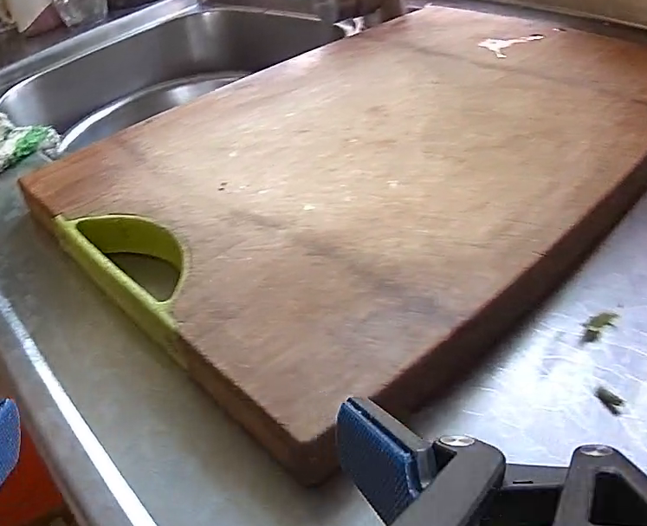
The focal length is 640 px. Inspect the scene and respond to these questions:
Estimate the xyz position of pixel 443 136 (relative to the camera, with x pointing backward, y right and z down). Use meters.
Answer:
(-0.307, 0.060, -0.061)

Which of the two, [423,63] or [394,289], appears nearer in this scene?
[394,289]

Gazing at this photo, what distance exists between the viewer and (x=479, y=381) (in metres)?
0.204

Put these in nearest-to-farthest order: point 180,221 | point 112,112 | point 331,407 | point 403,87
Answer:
point 331,407
point 180,221
point 403,87
point 112,112

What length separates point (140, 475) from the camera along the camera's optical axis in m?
0.188

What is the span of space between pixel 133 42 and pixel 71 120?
0.126 m

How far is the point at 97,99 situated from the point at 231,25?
18.9 centimetres

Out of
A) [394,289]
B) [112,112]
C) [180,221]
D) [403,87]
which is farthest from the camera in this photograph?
[112,112]

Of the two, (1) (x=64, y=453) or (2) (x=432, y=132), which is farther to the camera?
(2) (x=432, y=132)

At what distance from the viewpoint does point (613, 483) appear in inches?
3.29

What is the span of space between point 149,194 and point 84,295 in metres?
0.057

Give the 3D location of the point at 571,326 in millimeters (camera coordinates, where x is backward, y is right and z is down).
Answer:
(-218, 91, 22)

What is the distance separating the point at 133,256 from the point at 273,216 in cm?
6.7

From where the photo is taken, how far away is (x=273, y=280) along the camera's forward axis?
22.7 cm

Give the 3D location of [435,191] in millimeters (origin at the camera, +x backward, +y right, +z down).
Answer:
(-265, 48, -30)

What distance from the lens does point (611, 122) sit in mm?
303

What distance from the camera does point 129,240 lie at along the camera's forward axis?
274 millimetres

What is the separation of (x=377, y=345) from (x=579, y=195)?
0.390 ft

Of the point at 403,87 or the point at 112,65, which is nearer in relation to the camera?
the point at 403,87

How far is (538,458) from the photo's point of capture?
177mm

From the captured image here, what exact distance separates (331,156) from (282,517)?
17.9 centimetres

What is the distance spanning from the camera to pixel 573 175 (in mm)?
264

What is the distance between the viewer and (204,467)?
0.188 m
